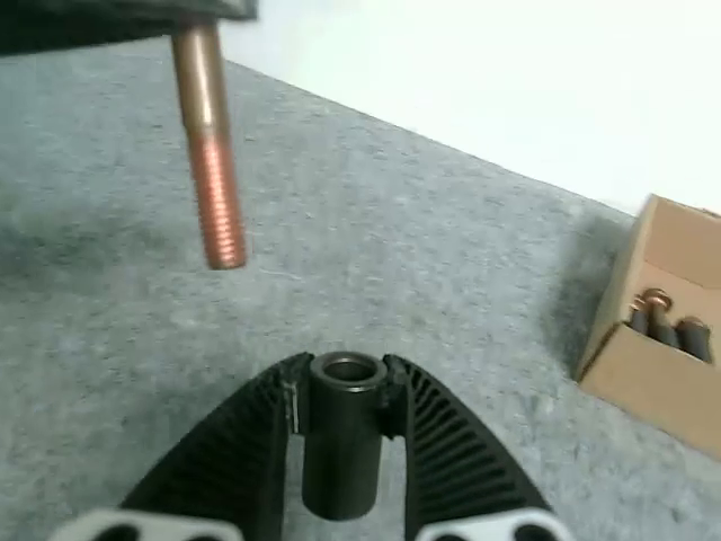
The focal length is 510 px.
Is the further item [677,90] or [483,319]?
[677,90]

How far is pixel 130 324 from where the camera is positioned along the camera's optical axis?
24.9 cm

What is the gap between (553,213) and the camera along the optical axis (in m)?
0.398

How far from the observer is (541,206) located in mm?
402

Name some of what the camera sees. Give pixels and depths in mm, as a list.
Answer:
- black sleeve (341, 438): 107 mm

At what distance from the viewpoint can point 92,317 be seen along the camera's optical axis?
0.816 feet

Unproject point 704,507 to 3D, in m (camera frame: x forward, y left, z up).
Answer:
(0.226, -0.148, -0.106)

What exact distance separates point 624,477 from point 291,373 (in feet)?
0.637

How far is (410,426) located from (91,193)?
299mm

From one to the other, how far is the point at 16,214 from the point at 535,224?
0.340m

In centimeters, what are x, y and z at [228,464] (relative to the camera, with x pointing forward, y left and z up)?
(8.6, 2.4, -3.2)

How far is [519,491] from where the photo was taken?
0.081 m

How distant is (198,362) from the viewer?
9.41 inches

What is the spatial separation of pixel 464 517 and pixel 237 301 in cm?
21.5

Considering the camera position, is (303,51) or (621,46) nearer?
(621,46)

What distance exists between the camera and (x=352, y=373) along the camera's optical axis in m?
0.118

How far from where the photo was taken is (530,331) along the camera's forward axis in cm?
29.4

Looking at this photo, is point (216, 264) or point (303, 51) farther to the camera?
point (303, 51)
